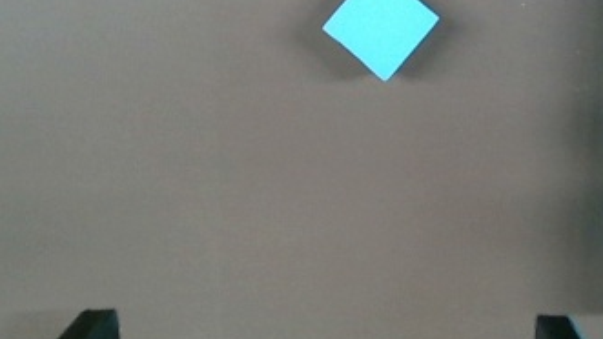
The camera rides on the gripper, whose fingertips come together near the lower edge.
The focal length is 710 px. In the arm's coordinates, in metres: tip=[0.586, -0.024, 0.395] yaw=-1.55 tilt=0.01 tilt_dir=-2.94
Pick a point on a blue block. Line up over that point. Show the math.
Blue block: pixel (381, 24)
Where the gripper would land: (360, 88)
Error right in the picture ≈ 0.016 m
Error up in the picture ≈ 0.054 m
Picture right, in the arm's axes = (cos(yaw), sin(yaw)) = (cos(-1.55), sin(-1.55)) = (0.021, -1.000)
Picture up, in the arm's axes = (-sin(yaw), cos(yaw)) = (1.000, 0.021)
Move = error right × picture right + error up × picture up = 0.016 × (0.021, -1.000) + 0.054 × (1.000, 0.021) = (0.054, -0.015) m
Target = tip + move = (0.586, -0.024) + (0.054, -0.015) = (0.640, -0.039) m
Distance to move = √(0.054² + (-0.015)²) = 0.056 m
Lined up before moving (within 0.02 m)? 0.056 ≥ 0.02, so no
